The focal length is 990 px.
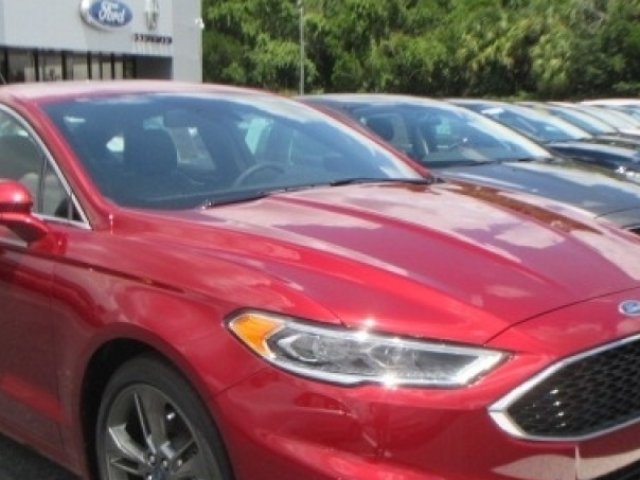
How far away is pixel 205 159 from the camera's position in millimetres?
3928

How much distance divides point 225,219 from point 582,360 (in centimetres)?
124

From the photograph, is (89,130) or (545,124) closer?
(89,130)

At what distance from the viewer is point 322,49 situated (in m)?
74.3

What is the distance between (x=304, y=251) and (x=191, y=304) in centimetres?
37

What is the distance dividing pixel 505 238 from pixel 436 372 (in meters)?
0.82

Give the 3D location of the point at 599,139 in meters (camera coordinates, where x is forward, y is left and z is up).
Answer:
(10.78, -2.94, 1.06)

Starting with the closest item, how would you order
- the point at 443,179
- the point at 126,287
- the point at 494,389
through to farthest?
the point at 494,389 < the point at 126,287 < the point at 443,179

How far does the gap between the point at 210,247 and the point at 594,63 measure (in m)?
54.8

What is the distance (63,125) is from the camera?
376cm

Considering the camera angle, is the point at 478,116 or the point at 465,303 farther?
the point at 478,116

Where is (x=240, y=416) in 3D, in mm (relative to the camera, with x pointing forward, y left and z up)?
(2658, 216, -478)

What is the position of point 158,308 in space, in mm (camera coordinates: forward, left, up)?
(2931, 481, -204)

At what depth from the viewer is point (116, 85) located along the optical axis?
14.4 ft

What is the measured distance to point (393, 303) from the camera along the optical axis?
2671 mm

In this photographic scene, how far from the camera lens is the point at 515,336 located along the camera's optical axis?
8.60 ft

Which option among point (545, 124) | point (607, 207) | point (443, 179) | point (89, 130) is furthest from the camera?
point (545, 124)

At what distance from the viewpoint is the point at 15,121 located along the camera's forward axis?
155 inches

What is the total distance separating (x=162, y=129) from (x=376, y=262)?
55.6 inches

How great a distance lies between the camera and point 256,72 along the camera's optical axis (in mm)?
72790

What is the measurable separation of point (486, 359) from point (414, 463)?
0.33 m

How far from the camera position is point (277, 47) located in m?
73.6

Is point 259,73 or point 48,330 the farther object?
point 259,73
